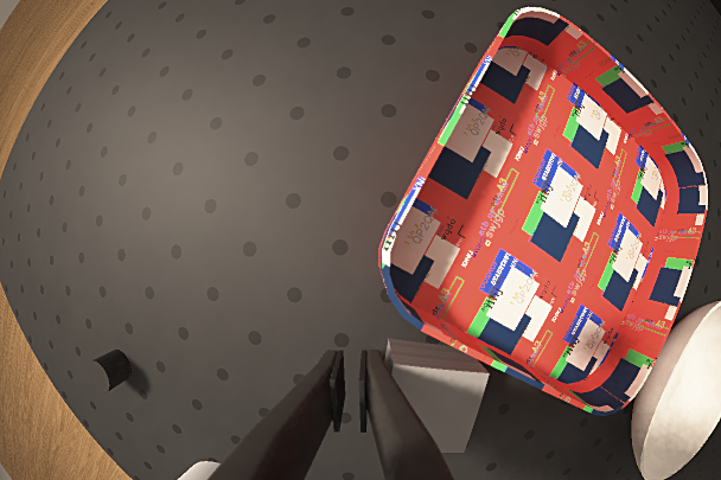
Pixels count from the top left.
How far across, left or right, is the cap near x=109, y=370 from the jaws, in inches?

6 in left

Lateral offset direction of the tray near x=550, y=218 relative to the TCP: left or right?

right

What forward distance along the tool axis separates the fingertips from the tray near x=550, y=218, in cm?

2 cm

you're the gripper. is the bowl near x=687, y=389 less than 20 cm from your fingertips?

nope

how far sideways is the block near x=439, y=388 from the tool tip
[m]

0.04 m right

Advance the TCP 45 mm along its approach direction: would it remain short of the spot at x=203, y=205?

nope

